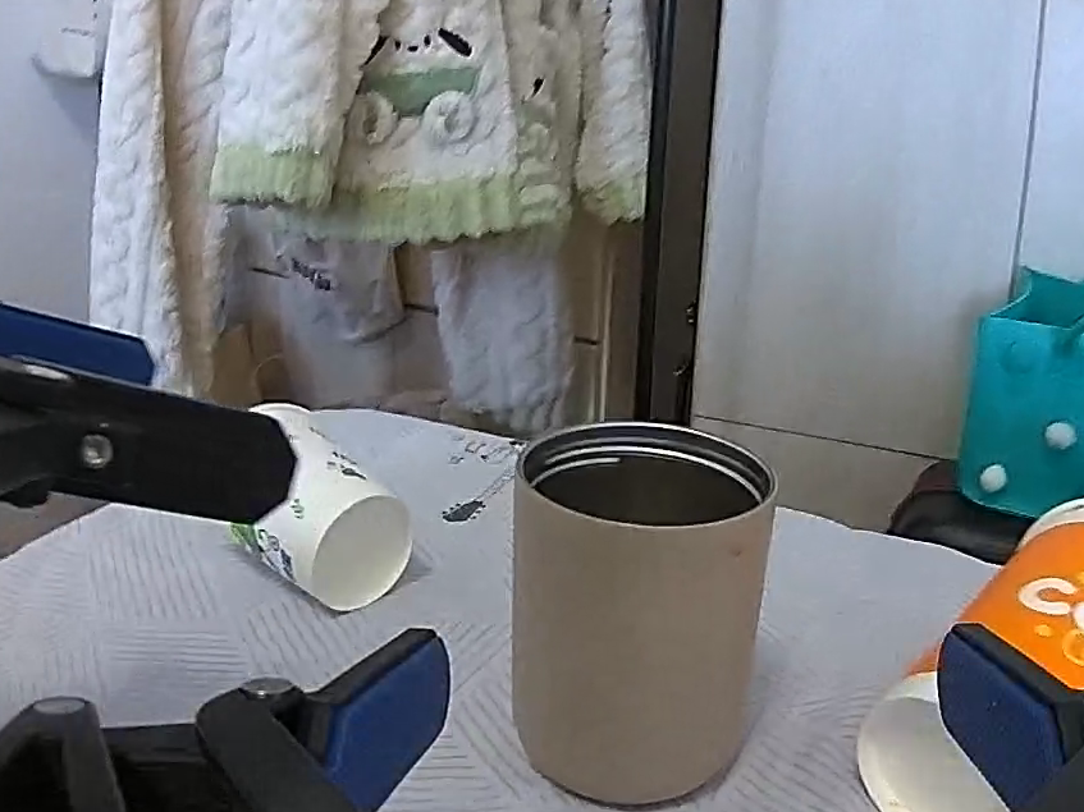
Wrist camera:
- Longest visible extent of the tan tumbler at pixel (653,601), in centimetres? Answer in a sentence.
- Based on the photo, the length of the tan tumbler at pixel (653,601) is estimated at 11.8 cm.
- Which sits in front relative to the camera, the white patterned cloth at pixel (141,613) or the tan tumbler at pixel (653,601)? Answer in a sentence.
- Comparing the white patterned cloth at pixel (141,613) with the tan tumbler at pixel (653,601), the nearer to the camera is the tan tumbler.
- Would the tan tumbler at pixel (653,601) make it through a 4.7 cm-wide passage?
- No
